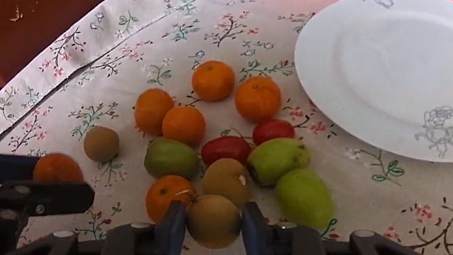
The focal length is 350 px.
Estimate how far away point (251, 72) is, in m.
0.28
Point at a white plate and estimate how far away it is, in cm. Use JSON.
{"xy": [415, 73], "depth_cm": 23.7}
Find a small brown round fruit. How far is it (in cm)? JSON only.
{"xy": [101, 142], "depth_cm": 25.0}
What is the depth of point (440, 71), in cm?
23.1
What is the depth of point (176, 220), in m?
0.12
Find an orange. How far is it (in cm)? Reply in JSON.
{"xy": [212, 78], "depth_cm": 26.4}
